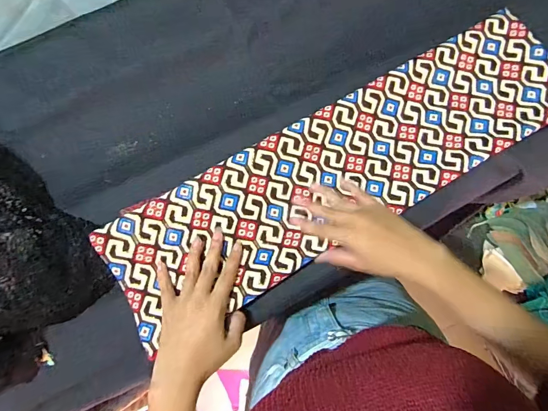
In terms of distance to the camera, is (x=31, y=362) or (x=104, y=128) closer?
(x=31, y=362)

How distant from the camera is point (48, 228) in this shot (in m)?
0.44

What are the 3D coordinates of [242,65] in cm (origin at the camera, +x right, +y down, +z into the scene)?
(-4.3, -19.7, 49.0)

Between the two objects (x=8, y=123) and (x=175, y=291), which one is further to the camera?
(x=8, y=123)

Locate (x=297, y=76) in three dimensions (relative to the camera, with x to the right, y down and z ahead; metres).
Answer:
(0.034, -0.181, 0.489)

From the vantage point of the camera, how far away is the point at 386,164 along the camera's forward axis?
1.428ft

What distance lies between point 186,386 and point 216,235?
15.7 centimetres

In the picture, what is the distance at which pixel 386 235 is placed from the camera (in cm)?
38.2

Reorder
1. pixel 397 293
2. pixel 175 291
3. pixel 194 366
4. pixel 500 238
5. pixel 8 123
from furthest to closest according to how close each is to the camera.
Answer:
pixel 500 238
pixel 397 293
pixel 8 123
pixel 175 291
pixel 194 366

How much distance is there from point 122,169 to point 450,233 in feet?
1.86

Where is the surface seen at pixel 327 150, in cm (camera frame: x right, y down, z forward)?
(6.9, -7.1, 44.5)

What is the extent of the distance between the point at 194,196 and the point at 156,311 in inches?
5.38

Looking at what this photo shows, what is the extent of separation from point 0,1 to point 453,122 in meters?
0.76

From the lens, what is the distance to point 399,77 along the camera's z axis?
0.44m

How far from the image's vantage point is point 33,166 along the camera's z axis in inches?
19.81

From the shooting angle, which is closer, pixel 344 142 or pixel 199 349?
pixel 199 349

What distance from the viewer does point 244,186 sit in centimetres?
43.4

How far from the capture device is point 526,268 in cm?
63.9

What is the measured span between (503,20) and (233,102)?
0.38m

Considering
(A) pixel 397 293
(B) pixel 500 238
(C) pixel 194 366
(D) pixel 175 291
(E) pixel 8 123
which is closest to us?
(C) pixel 194 366

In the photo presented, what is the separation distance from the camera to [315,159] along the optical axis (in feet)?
1.46

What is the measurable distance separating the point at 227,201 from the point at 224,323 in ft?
0.45

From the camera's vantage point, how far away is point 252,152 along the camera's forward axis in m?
0.43
